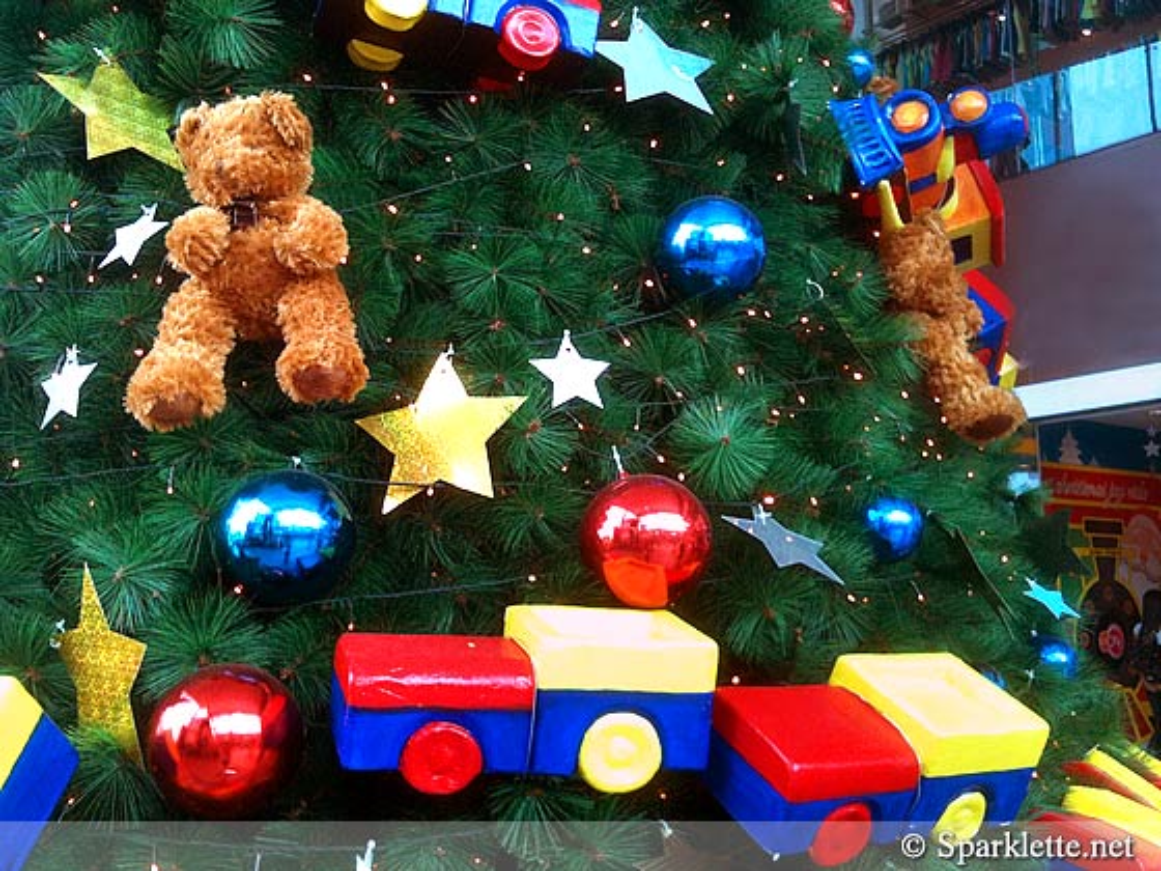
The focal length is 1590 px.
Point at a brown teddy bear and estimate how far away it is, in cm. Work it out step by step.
Location: (249, 268)
Opposite edges: (220, 409), (266, 94)
Size in the image = sqrt((266 - 220)**2 + (409 - 94)**2) = 318 px
Actual size ~ 35.5 cm
Distance = focal length * actual size / size in the image = 1590 * 35.5 / 318 = 177.5 cm
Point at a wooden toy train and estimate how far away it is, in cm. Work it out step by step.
Location: (693, 724)
Opposite edges: (338, 681), (1035, 762)
Size in the image = sqrt((1035 - 338)**2 + (762 - 681)**2) = 702 px
Actual size ~ 71.7 cm
Distance = focal length * actual size / size in the image = 1590 * 71.7 / 702 = 162.4 cm
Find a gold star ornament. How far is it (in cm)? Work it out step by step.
Location: (102, 670)
Opposite edges: (86, 567), (133, 757)
Size in the image = sqrt((133 - 86)**2 + (757 - 567)**2) = 196 px
Actual size ~ 21.0 cm
Distance = focal length * actual size / size in the image = 1590 * 21.0 / 196 = 170.4 cm
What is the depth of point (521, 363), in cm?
192.2
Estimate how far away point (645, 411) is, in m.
2.022
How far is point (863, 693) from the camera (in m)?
1.758
